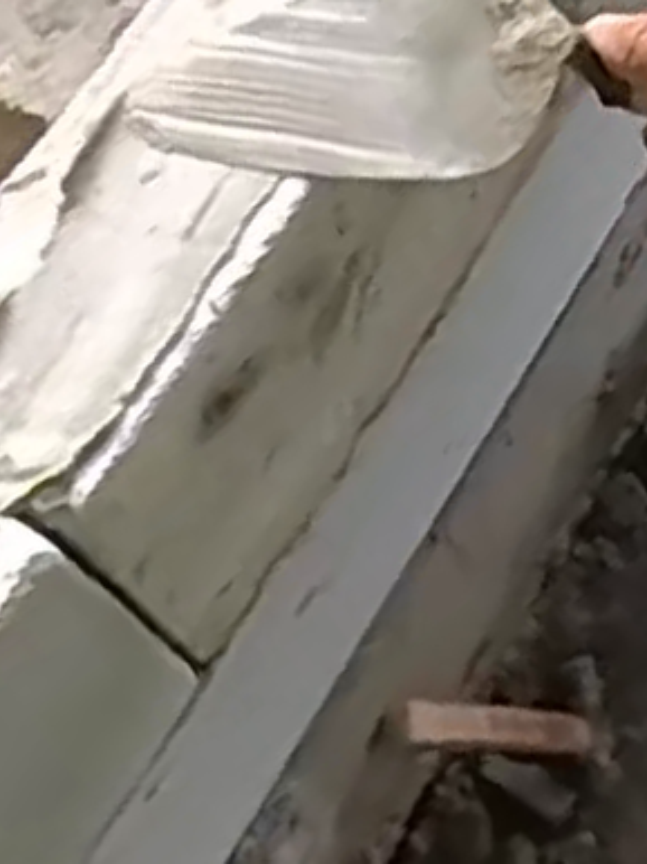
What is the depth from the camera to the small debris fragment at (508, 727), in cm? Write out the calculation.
Edges: (400, 723), (593, 738)
Physical span parallel to the image plane ≈ 14.3 cm
Span in the image = √((593 - 400)² + (738 - 723)²) = 194 px
Focal length ≈ 1530 px
Distance = focal length × physical span / span in the image = 1530 × 14.3 / 194 = 112.8 cm
